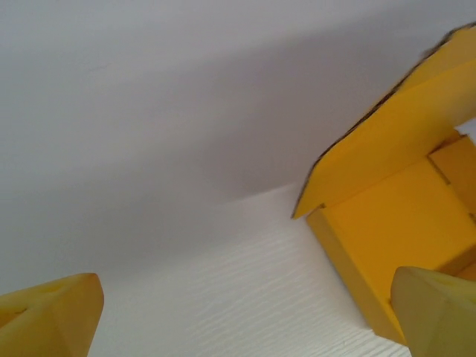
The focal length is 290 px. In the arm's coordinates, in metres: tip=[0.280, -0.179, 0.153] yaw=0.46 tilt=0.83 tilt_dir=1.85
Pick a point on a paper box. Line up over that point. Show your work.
Paper box: pixel (405, 239)
Spot straight below the gripper: (206, 286)
Offset right in the image ≈ 0.172 m
Offset up in the image ≈ 0.039 m
Image right, in the arm's axes = (cos(yaw), sin(yaw)) = (cos(0.46), sin(0.46)) = (0.896, 0.444)
Image up, in the arm's axes = (-sin(yaw), cos(yaw)) = (-0.444, 0.896)
Move = offset right · image right + offset up · image up = 0.172 · (0.896, 0.444) + 0.039 · (-0.444, 0.896) = (0.137, 0.111) m
Goal = tip + move = (0.280, -0.179) + (0.137, 0.111) = (0.417, -0.068) m
Distance to move = √(0.137² + 0.111²) = 0.176 m
Lined up already (within 0.02 m)? 0.176 ≥ 0.02, so no
